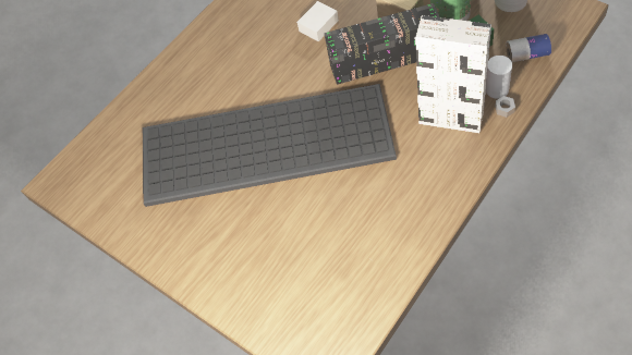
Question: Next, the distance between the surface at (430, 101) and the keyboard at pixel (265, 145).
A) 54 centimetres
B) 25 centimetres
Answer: B

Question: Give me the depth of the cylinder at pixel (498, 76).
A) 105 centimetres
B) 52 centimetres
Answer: A

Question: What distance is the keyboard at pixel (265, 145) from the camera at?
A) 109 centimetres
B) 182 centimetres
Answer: A

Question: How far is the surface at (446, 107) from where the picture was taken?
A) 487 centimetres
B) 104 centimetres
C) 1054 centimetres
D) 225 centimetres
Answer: B

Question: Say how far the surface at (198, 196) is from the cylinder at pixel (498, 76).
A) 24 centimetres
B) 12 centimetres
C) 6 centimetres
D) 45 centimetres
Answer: D

